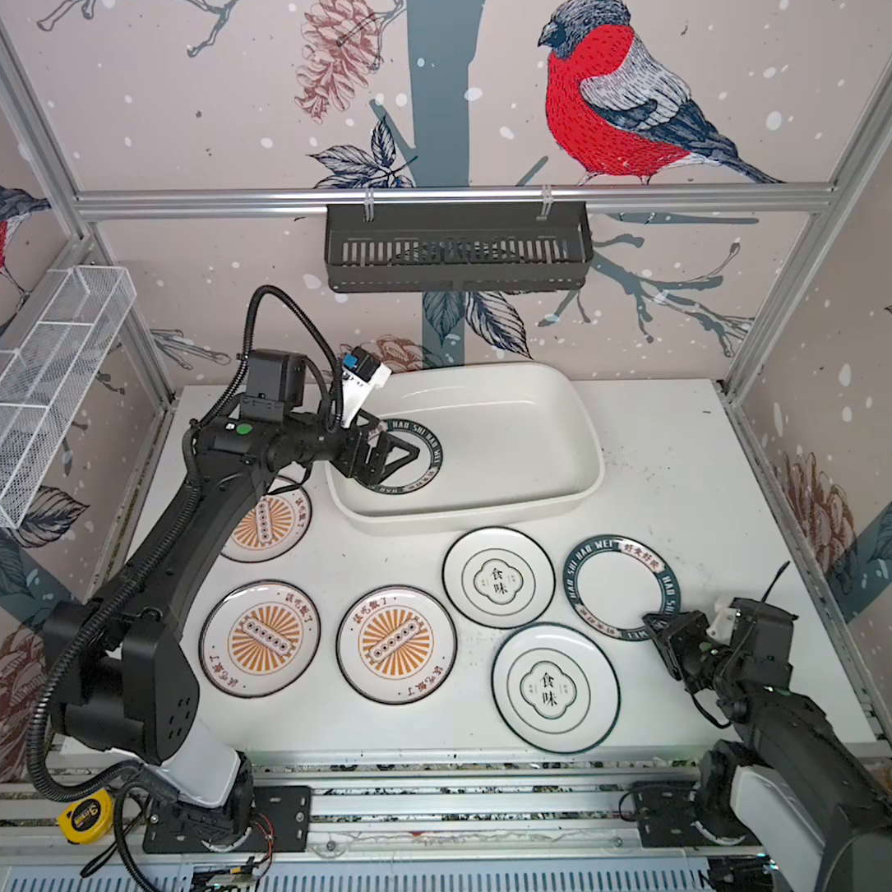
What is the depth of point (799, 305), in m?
1.07
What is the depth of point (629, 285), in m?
1.10
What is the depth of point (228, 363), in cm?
122.8
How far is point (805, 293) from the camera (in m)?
1.05
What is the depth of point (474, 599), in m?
0.93
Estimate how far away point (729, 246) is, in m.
1.04
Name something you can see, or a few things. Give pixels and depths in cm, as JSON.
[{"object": "yellow tape measure", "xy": [89, 819], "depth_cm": 73.4}, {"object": "black hanging wire shelf", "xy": [399, 247], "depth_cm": 95.7}]
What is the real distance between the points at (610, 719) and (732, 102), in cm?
88.9
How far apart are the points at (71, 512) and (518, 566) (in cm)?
73.4
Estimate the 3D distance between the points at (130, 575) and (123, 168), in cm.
72.2
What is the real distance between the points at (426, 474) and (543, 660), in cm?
37.2
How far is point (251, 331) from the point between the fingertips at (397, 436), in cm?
24.7
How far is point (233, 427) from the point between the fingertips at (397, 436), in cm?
25.7
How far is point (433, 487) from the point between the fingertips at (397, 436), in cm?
27.7
